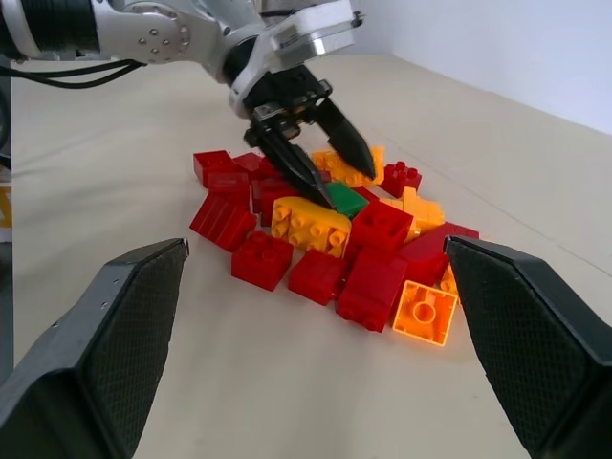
For this image, determine the depth of the point at (168,58). No need to be exact. Say it as you would aloud.
Answer:
Twenty-eight centimetres
For this image, determine the depth of the point at (476,224). No need to be exact. Say it as you would aloud.
Answer:
Thirty-three centimetres
For this image, determine the depth of the point at (367,349). No need to be exact. Say it as you would aloud.
Answer:
Twenty-two centimetres
For this image, determine the depth of the point at (359,259). No need to be exact. Say it as you would aloud.
Answer:
Twenty-four centimetres
